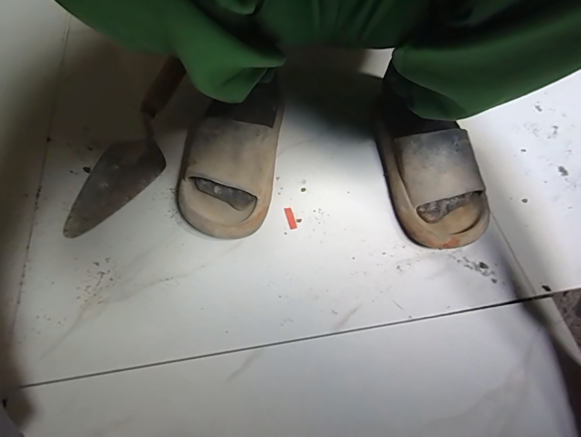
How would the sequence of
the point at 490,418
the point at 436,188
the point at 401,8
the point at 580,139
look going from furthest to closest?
the point at 580,139 → the point at 436,188 → the point at 490,418 → the point at 401,8

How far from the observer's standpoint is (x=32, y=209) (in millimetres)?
462

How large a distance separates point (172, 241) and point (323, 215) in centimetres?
20.0

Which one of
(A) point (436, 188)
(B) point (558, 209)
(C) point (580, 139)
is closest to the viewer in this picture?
(A) point (436, 188)

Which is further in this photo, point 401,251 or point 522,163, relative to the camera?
point 522,163

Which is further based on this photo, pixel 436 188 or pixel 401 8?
pixel 436 188

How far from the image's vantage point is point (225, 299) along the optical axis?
41.5 centimetres

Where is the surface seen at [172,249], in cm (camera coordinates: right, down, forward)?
(-14.9, 3.9, 44.2)

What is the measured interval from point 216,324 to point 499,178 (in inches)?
18.00

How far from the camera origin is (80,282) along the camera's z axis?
41.8 cm

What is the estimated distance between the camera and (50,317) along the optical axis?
1.297 feet

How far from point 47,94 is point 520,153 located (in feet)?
2.537

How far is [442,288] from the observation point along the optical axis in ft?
1.436

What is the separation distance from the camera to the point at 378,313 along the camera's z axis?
16.40 inches

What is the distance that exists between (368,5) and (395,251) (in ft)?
0.935

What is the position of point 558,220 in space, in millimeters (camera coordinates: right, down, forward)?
(378, 3, 494)

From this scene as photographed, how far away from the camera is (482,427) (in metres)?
0.362

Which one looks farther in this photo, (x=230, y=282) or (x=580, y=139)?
(x=580, y=139)

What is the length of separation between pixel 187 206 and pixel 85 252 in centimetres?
14.2

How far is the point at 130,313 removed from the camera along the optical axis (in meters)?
0.401

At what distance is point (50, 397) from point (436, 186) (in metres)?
0.489

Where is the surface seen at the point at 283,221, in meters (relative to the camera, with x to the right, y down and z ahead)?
(-0.009, 0.004, 0.469)

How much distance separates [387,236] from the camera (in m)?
0.467
